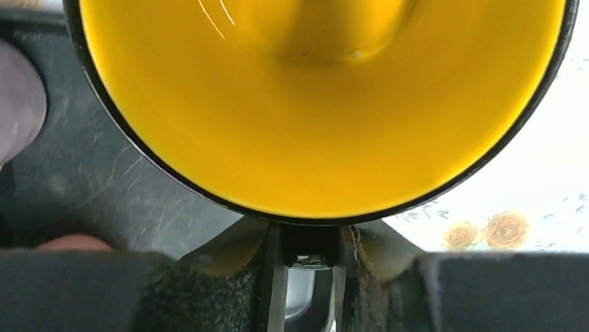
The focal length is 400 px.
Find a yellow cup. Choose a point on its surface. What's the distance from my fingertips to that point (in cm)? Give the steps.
Where the fingertips would meet: pixel (311, 186), depth ≈ 14.9 cm
Yellow cup: pixel (320, 53), depth ≈ 14.7 cm
Forward = object depth − fingertip depth = 14.7 − 14.9 = -0.2 cm
Right of the fingertips ≈ 0.3 cm
Down from the fingertips ≈ -4.8 cm
Distance = √(forward² + right² + down²) = √((-0.2)² + 0.3² + (-4.8)²) = 4.8 cm
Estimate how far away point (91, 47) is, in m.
0.075
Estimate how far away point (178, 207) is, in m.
0.289
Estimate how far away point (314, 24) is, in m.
0.146
